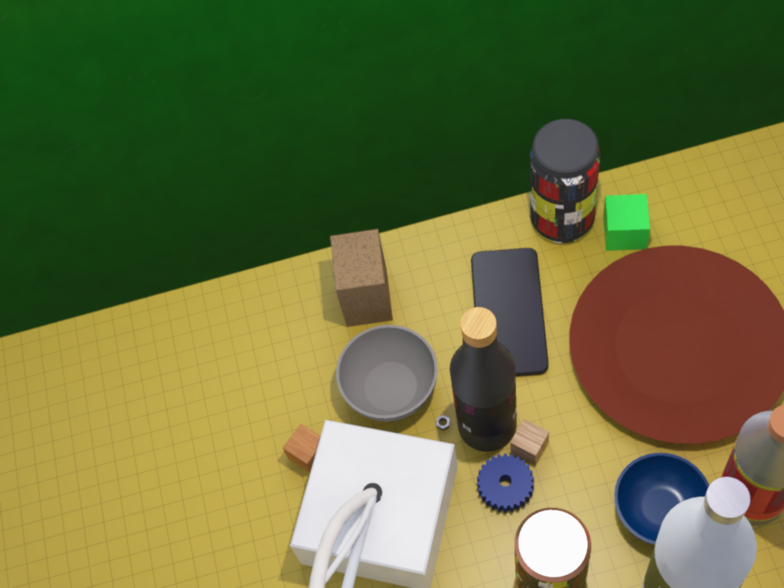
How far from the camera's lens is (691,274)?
1.26m

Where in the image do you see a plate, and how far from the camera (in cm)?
(679, 344), 123.5 cm

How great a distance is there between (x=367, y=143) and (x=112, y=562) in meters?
0.69

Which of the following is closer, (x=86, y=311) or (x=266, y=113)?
(x=266, y=113)

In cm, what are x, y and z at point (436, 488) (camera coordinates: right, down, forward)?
(4.1, 18.2, 112.5)

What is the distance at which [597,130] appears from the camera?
1757mm

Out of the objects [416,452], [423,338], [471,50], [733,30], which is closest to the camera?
[416,452]

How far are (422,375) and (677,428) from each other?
0.26 meters

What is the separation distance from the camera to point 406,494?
112.5cm

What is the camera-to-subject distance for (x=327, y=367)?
1268 millimetres

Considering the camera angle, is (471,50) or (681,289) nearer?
(681,289)

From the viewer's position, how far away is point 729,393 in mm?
1202

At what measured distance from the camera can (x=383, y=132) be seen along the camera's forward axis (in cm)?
162.9

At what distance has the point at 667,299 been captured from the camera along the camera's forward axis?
126.0 centimetres

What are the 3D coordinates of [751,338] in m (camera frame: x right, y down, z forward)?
(0.367, 0.045, 1.226)

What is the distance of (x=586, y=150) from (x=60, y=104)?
63.3 centimetres

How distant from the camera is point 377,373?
4.116 ft

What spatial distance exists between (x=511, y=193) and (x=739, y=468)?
851 millimetres

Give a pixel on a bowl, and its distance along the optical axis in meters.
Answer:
(655,491), 1.165 meters
